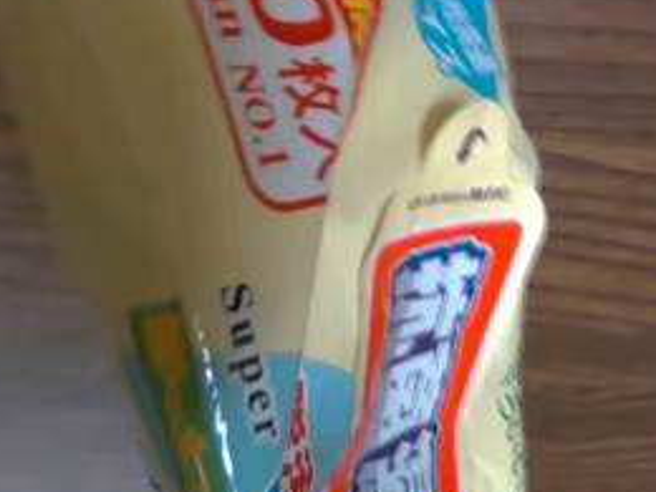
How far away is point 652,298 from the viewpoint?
25.9 centimetres

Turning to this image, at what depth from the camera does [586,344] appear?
25.7cm

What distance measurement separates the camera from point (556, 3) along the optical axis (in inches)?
8.95

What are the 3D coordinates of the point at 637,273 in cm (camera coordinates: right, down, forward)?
(9.1, 0.9, 25.5)

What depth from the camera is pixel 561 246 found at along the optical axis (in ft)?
0.806

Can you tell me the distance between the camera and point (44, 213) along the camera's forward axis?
0.202 metres

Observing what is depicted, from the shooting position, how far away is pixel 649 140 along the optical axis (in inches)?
9.64

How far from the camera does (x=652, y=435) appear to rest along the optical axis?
10.73 inches

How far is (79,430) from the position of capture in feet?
0.716

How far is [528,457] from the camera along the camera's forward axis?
260 millimetres

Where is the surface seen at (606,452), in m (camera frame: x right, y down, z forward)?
(0.088, 0.067, 0.269)
